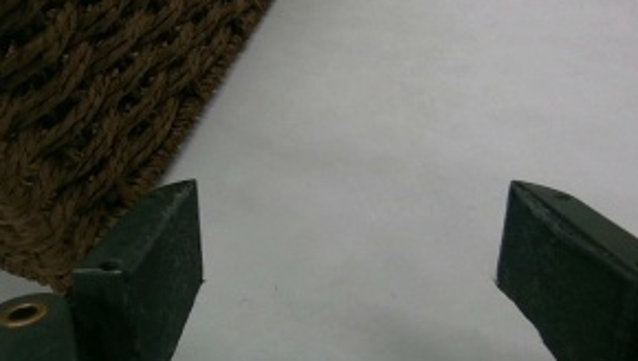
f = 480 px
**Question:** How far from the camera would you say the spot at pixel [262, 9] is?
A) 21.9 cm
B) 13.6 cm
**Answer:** A)

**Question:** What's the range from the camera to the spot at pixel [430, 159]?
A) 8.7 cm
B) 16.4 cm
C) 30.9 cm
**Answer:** B)

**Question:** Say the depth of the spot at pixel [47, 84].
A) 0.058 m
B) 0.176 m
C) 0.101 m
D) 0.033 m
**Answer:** C)

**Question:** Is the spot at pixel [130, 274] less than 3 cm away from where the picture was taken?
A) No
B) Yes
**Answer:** A)

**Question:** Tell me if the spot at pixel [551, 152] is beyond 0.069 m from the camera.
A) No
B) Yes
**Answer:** B)

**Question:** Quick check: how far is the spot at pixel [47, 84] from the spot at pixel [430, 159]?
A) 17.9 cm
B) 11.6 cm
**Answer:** B)

